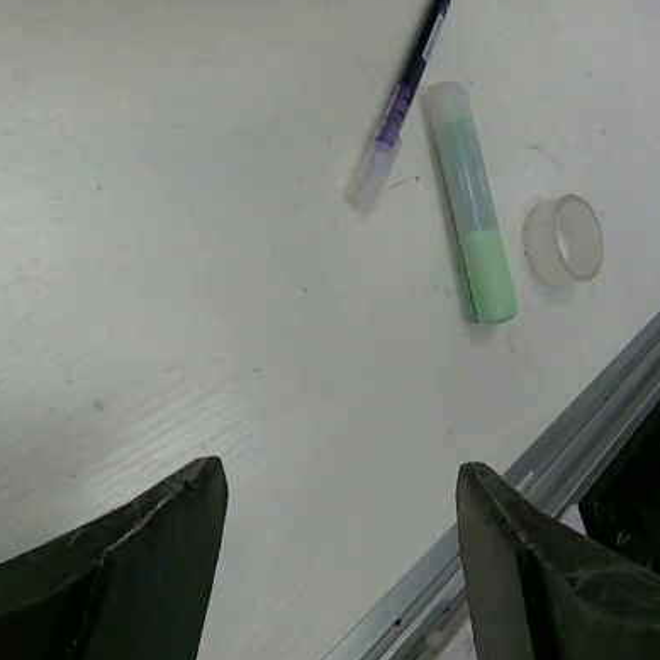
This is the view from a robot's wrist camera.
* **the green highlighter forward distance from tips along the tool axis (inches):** 7.0
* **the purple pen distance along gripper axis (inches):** 7.7
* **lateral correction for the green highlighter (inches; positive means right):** 2.5
